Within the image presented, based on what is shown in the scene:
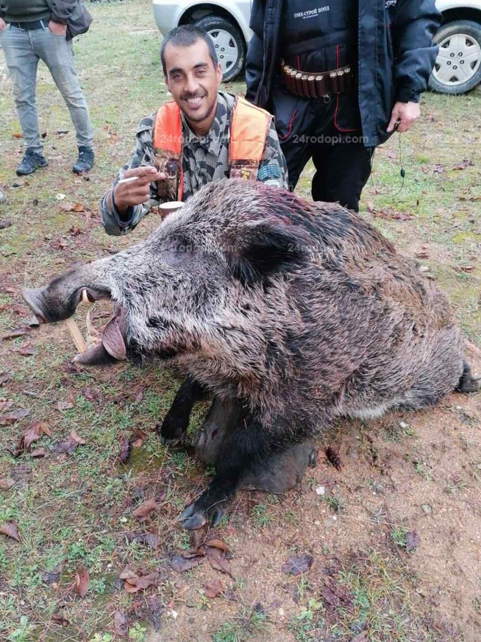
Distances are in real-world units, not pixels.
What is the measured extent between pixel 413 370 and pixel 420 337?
0.19 m

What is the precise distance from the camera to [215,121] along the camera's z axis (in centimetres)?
284

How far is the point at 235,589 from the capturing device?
7.12 feet

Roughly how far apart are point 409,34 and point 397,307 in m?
1.60

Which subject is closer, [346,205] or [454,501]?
[454,501]

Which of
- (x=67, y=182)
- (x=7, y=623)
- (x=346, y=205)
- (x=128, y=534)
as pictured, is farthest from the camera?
(x=67, y=182)

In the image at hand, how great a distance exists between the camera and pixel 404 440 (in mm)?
2927

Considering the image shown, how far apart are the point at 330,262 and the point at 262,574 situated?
1.43 meters

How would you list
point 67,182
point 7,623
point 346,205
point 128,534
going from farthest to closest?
point 67,182 → point 346,205 → point 128,534 → point 7,623

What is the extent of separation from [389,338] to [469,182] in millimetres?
4132

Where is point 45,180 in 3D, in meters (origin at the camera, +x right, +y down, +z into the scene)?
(-2.18, -1.56, 5.60)

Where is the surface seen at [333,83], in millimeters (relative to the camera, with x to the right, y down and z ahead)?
(555, -1420, 3033)

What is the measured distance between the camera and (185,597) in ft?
6.98

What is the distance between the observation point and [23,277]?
412cm

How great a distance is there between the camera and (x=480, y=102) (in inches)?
311

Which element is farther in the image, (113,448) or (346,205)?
(346,205)

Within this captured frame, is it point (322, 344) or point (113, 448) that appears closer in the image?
point (322, 344)

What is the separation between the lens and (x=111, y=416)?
295 cm

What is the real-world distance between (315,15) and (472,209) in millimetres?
3181

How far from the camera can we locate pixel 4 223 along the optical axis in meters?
4.77

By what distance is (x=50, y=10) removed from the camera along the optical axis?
4.88 metres

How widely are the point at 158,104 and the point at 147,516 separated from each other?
271 inches

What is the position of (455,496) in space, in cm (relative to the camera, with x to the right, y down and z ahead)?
(112, 92, 262)
